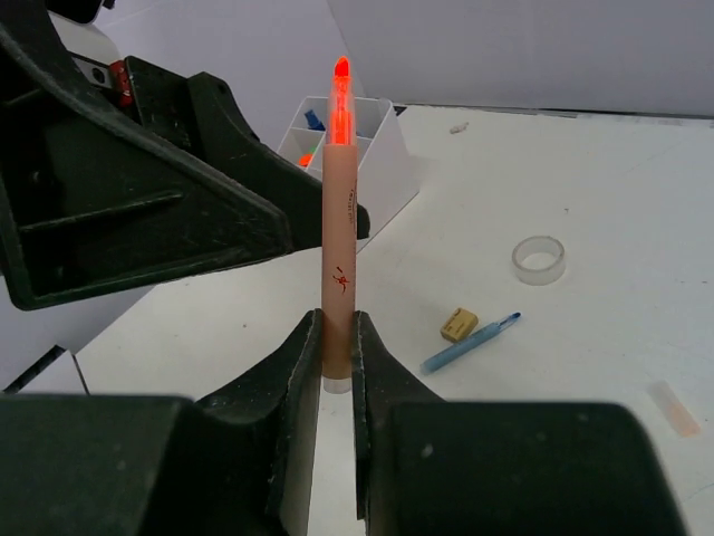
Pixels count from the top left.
Input: How broad is the orange highlighter at pixel x=340, y=155, in centimeters? A rough figure will do.
Output: 1cm
Input: please estimate depth for the orange highlighter at pixel x=340, y=155
(Unit: centimeters) A rough figure will do.
Output: 13cm
Input: How long is the orange highlighter at pixel x=340, y=155, in centimeters? A rough figure will do.
Output: 11cm
